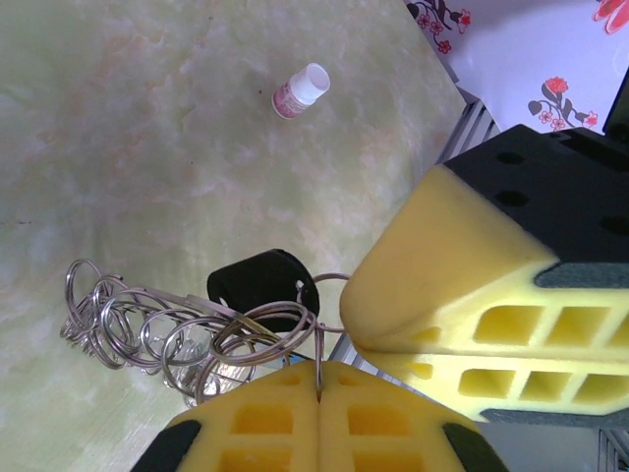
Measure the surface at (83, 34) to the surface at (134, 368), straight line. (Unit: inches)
8.6 in
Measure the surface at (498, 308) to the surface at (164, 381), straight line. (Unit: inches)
8.6 in
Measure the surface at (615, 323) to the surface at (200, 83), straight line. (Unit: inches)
12.2 in
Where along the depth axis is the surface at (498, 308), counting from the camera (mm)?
76 mm
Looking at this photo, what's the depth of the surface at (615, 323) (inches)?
2.6 in
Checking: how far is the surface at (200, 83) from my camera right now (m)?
0.305 m
